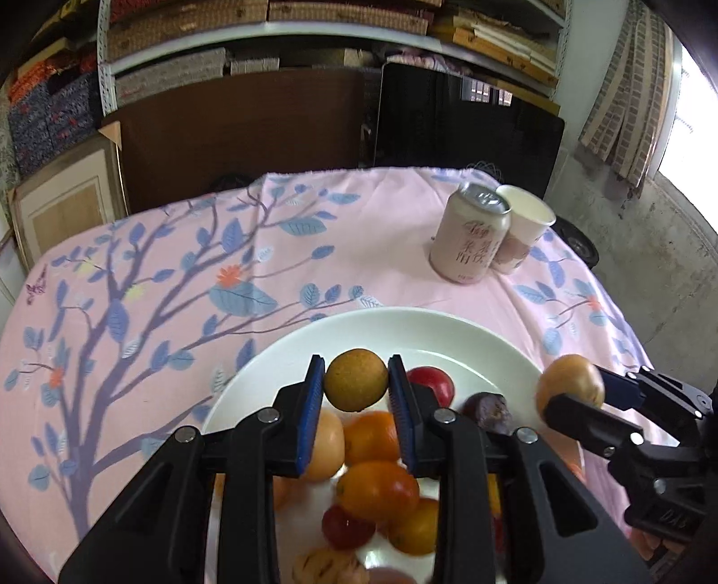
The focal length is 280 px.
If you measured straight from the small round brownish-yellow fruit seen at (356, 380) to the spot at pixel (181, 111) with a ruler, what would you get, in m? Digits only.
=> 0.938
Determine the distance from the spot at pixel (540, 272) to the spot at pixel (567, 443). (Unit: m) Digits only.
=> 0.254
The spot at pixel (439, 128) to the spot at pixel (169, 252), how far, in m? Digits only.
=> 0.914
Length of the straight line joining the spot at pixel (368, 390) and the spot at pixel (286, 458), in m? Digits only.
=> 0.051
Please compare the spot at pixel (169, 252) and the small round brownish-yellow fruit seen at (356, 380) and say which is nearer to the camera.
=> small round brownish-yellow fruit seen at (356, 380)
Quick one: depth of the spot at pixel (540, 272), in m? Digits only.
=> 0.292
Depth reading at the spot at pixel (567, 443), in m? Digits only.
=> 0.098
Tell me the distance between the camera and the spot at pixel (181, 111). (Unit: m) Digits only.
=> 0.583
